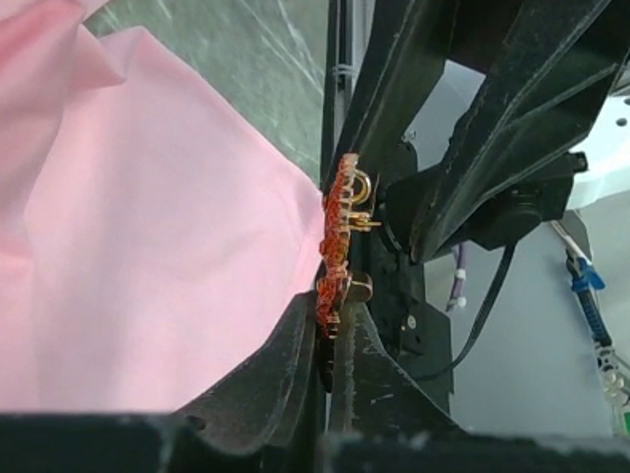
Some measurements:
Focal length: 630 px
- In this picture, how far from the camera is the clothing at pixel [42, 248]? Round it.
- 0.27m
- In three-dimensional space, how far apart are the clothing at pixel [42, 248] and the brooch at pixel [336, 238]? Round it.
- 0.19m
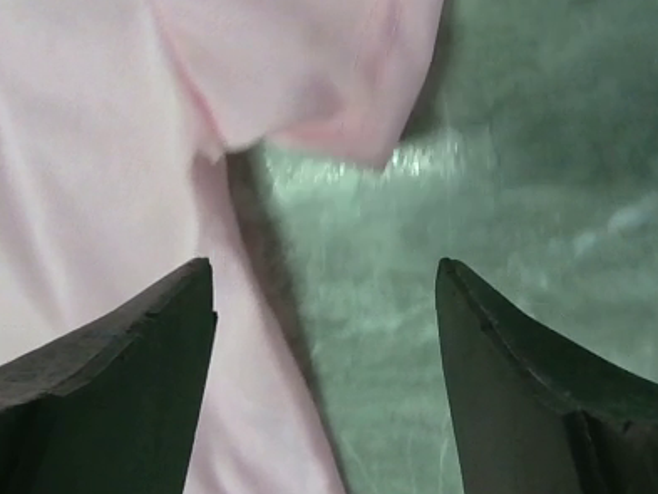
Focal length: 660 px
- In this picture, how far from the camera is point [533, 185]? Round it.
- 0.17m
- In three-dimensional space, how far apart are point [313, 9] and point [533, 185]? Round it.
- 0.07m
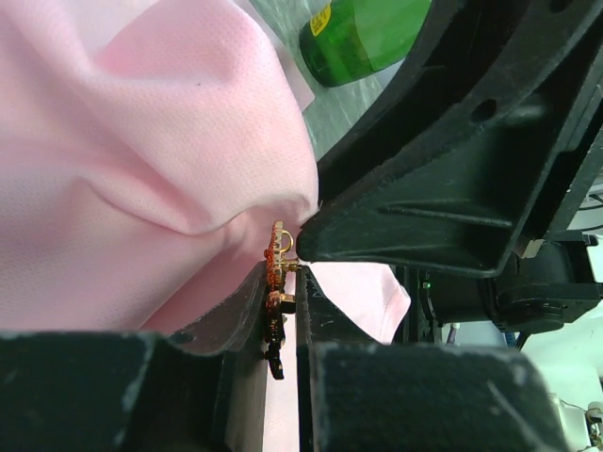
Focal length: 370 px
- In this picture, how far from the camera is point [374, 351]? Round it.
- 0.03m
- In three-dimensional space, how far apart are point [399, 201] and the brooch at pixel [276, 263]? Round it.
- 0.05m
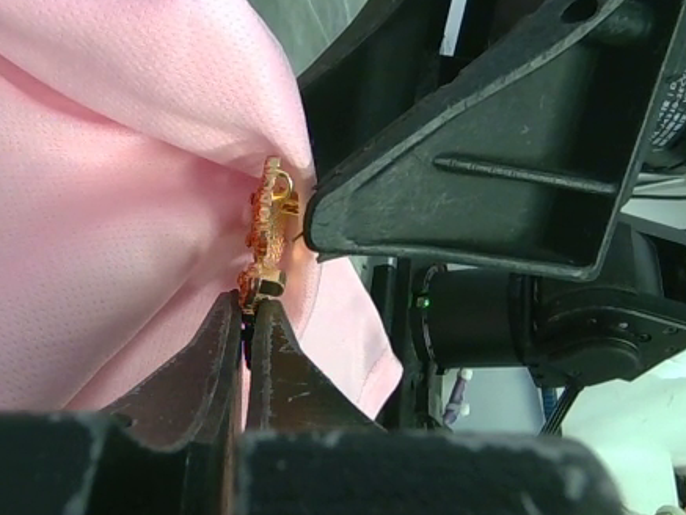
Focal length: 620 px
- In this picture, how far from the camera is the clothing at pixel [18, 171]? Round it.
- 0.16m
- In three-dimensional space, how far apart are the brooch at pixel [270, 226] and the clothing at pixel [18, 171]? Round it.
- 0.07m
